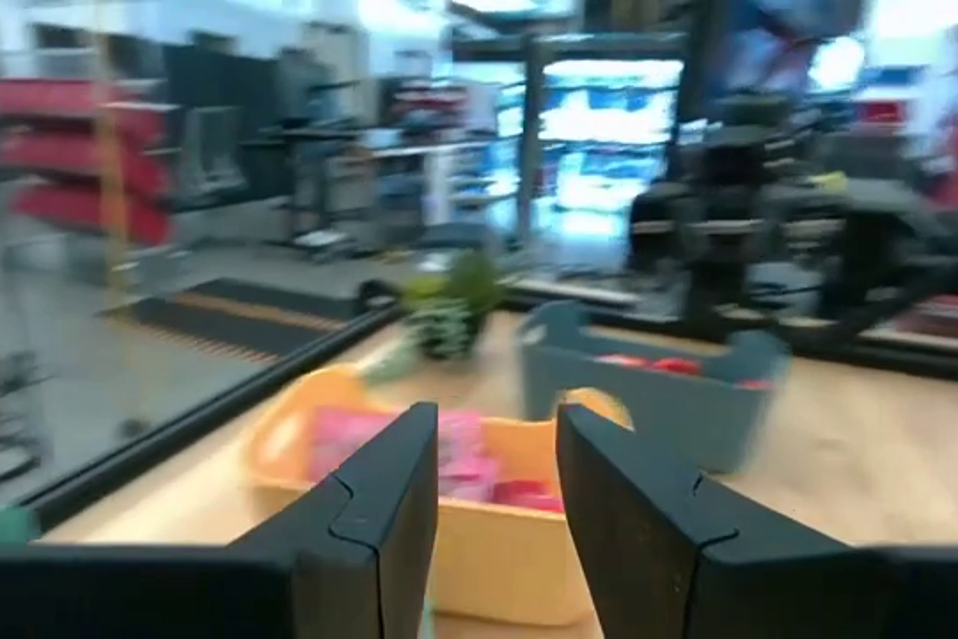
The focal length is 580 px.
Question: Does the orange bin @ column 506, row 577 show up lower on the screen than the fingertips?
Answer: yes

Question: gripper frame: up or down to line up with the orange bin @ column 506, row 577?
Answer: down

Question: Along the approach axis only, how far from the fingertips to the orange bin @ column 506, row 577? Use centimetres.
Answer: approximately 11.7 cm

